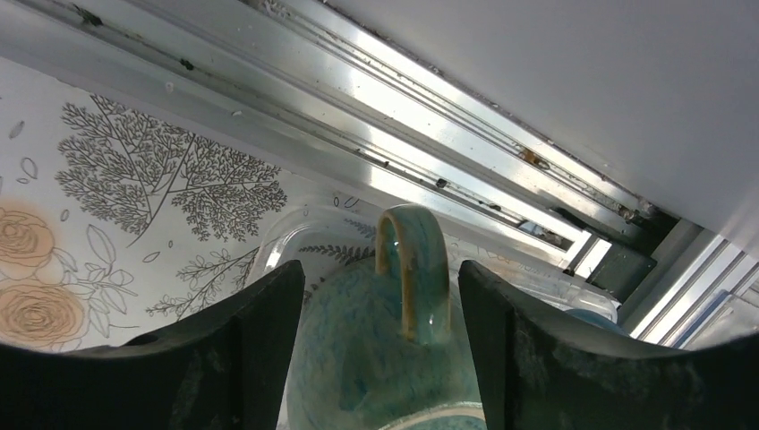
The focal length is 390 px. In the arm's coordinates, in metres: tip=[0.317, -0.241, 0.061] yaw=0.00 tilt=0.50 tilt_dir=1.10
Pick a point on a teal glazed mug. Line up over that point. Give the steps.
Teal glazed mug: at (383, 375)
Going straight down, the gripper lands at: (356, 211)
Offset right in the image ~ -0.004 m
Offset up in the image ~ -0.033 m
Image right, in the arm's axes = (cos(yaw), sin(yaw)) = (cos(0.00), sin(0.00)) = (1.000, 0.000)
Image up, in the arm's axes = (-sin(yaw), cos(yaw)) = (0.000, 1.000)
Move = offset right * image right + offset up * image up = -0.004 * (1.000, 0.000) + (-0.033) * (0.000, 1.000) = (-0.004, -0.033) m
Target = tip + move = (0.317, -0.241) + (-0.004, -0.033) = (0.313, -0.274) m
Distance to move = sqrt((-0.004)**2 + (-0.033)**2) = 0.033 m
Already lined up (within 0.02 m)? 0.033 >= 0.02, so no
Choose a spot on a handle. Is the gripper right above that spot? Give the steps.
Handle: at (412, 255)
Going straight down, the gripper lands at: (356, 211)
Offset right in the image ~ 0.011 m
Offset up in the image ~ 0.006 m (measured in the arm's xy plane; from this camera angle, the point appears below the landing spot)
Image right, in the arm's axes = (cos(yaw), sin(yaw)) = (cos(0.00), sin(0.00)) = (1.000, 0.000)
Image up, in the arm's axes = (-sin(yaw), cos(yaw)) = (0.000, 1.000)
Move = offset right * image right + offset up * image up = 0.011 * (1.000, 0.000) + 0.006 * (0.000, 1.000) = (0.011, 0.006) m
Target = tip + move = (0.317, -0.241) + (0.011, 0.006) = (0.328, -0.235) m
Distance to move = sqrt(0.011**2 + 0.006**2) = 0.013 m
Lined up (within 0.02 m)? 0.013 < 0.02, so yes
